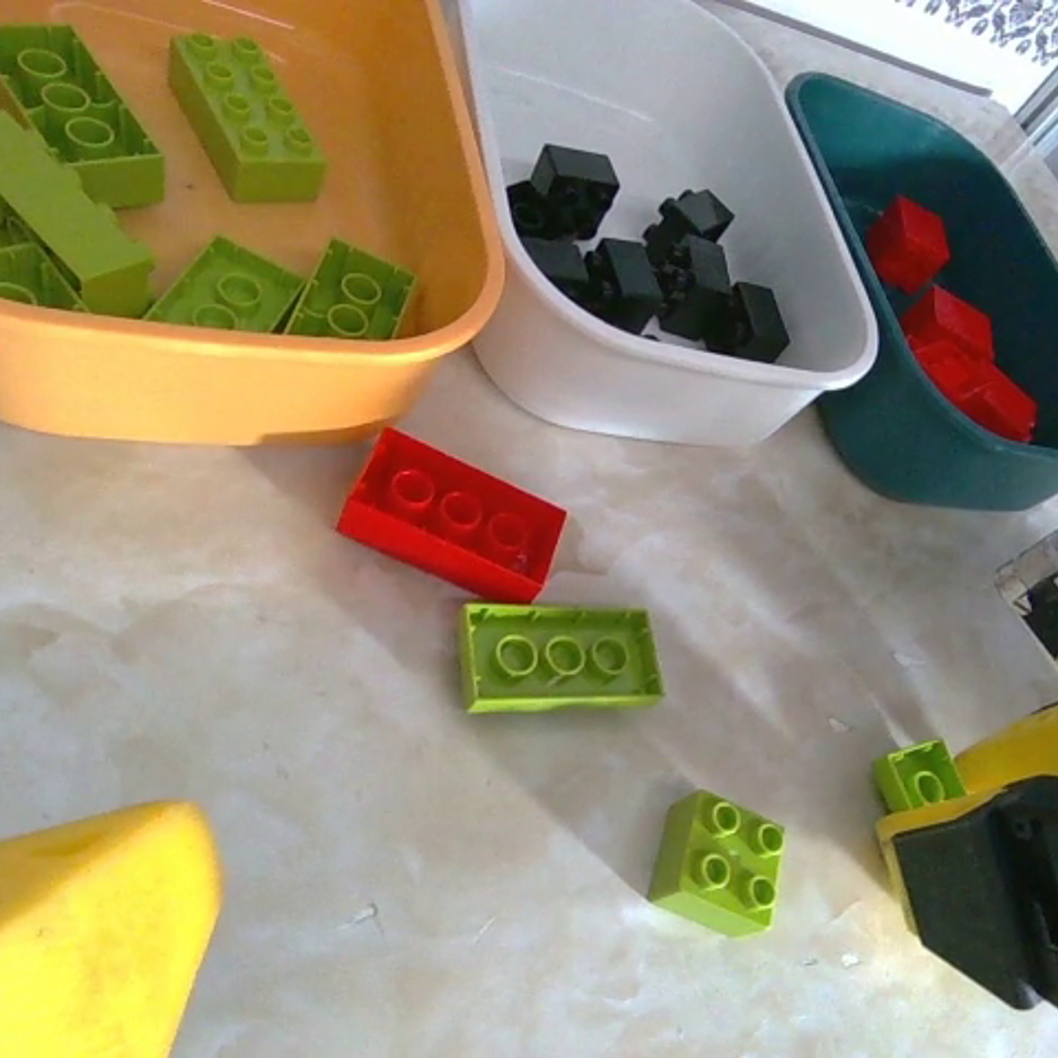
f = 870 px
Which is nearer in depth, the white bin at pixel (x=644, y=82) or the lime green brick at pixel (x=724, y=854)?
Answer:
the lime green brick
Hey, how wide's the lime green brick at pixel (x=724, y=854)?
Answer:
3.6 centimetres
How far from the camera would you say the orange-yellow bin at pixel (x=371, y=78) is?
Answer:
36.0 centimetres
